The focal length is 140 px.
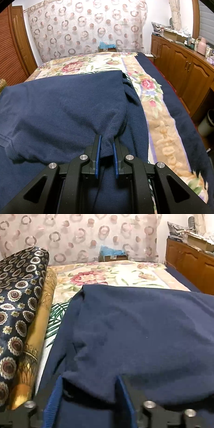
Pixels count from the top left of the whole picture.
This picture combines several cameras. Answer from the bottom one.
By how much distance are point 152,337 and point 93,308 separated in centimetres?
8.4

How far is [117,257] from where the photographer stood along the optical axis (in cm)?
168.6

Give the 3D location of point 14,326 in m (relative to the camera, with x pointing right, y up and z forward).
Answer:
(-0.073, -0.003, 0.097)

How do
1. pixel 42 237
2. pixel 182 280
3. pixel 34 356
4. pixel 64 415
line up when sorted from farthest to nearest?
pixel 42 237, pixel 182 280, pixel 34 356, pixel 64 415

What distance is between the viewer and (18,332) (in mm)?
99

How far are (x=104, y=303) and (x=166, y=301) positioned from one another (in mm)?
93

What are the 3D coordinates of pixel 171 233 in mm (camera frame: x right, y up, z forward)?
(991, 1346, 1713)

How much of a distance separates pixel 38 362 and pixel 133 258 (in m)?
2.057

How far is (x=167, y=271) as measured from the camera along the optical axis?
1.189 metres

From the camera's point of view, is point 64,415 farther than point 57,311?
No

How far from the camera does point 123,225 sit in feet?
5.293

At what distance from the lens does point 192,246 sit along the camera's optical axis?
1.399 m

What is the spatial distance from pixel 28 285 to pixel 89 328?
84mm

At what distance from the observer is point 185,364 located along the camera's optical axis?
120 mm

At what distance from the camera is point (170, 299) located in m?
0.209

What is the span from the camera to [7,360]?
78mm

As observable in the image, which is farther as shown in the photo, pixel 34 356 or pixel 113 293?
pixel 113 293
